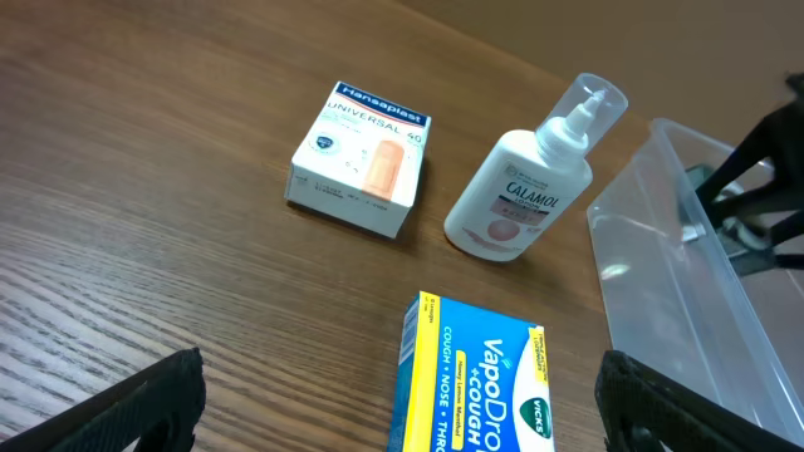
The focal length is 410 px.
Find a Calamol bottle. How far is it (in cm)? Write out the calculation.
Pixel: (532, 177)
Endpoints: (461, 248), (615, 87)
Apparent span = √((615 − 461)² + (248 − 87)²) = 223 px
Actual span ≈ 13.9 cm
Distance = focal length × actual span / apparent span = 410 × 13.9 / 223 = 25.6 cm
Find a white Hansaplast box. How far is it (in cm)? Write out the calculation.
Pixel: (356, 163)
Endpoints: (305, 137), (417, 179)
Apparent span = √((417 − 305)² + (179 − 137)²) = 120 px
Actual span ≈ 7.8 cm
Distance = focal length × actual span / apparent span = 410 × 7.8 / 120 = 26.6 cm
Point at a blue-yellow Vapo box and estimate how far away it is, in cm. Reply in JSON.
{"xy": [472, 389], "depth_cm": 20.2}
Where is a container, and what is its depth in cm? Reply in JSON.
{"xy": [701, 322], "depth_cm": 22.5}
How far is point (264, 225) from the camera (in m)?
0.259
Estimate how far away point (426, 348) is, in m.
0.210
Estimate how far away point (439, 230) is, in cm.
30.7
